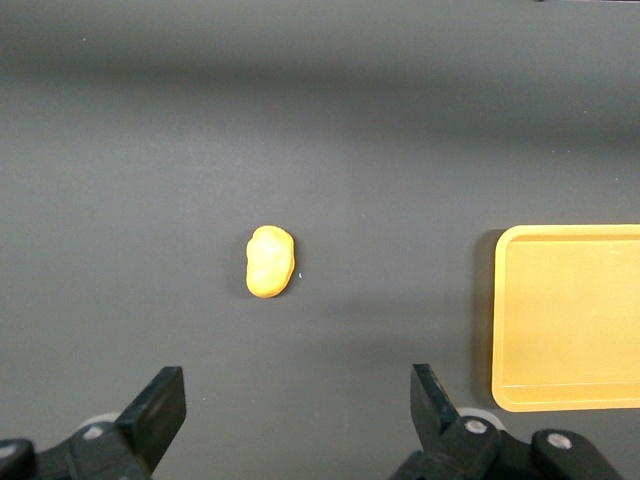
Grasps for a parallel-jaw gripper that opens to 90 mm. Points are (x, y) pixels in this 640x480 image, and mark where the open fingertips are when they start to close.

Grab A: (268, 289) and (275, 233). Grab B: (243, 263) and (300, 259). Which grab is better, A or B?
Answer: B

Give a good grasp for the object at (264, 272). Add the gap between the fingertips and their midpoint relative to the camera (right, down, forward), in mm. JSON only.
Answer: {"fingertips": [[241, 260], [301, 260]], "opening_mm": 79, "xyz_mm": [-68, 22, 513]}

